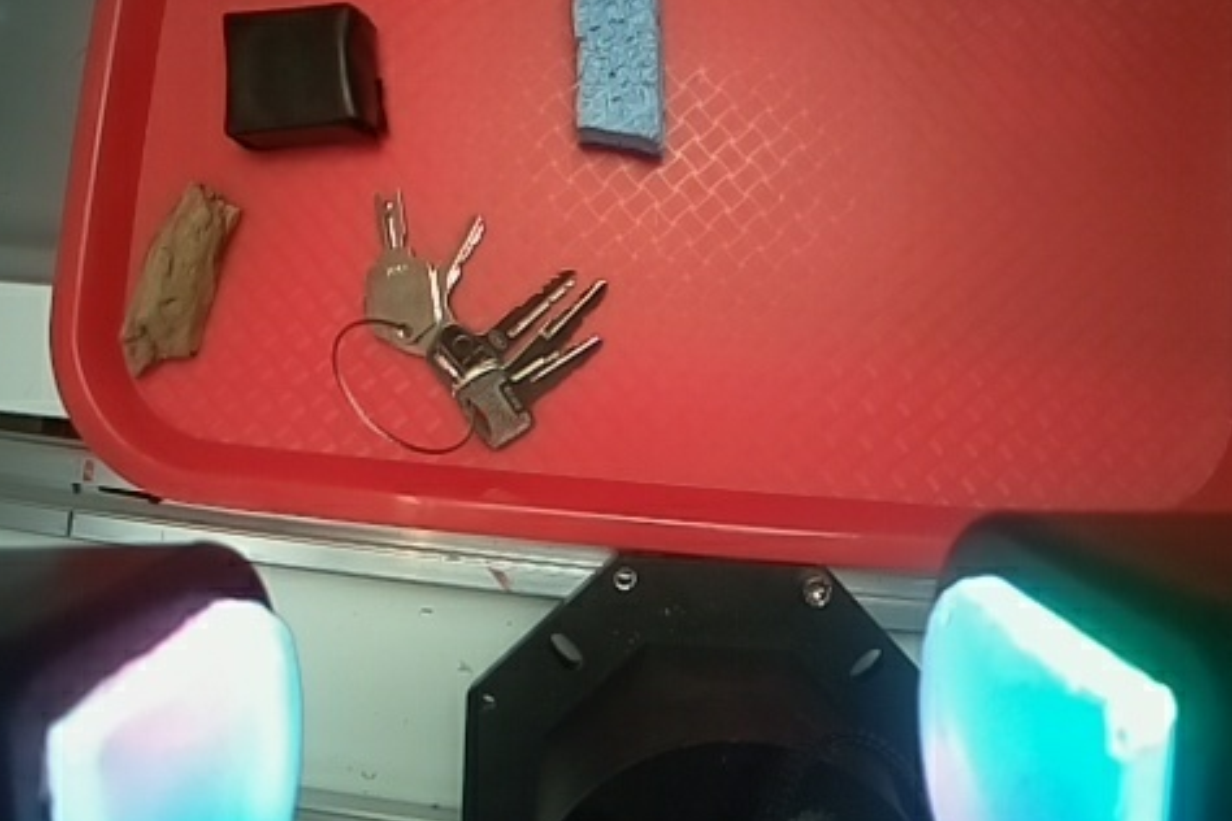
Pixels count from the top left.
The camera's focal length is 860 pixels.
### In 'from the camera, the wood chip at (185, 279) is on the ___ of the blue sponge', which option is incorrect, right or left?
right

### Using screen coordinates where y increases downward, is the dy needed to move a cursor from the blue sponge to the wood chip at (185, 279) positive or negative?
positive

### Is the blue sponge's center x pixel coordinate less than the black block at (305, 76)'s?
no

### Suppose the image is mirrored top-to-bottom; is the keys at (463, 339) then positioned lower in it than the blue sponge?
no

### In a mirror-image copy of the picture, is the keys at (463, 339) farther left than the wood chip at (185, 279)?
yes

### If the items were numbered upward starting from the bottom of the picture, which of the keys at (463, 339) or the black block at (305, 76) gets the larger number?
the black block

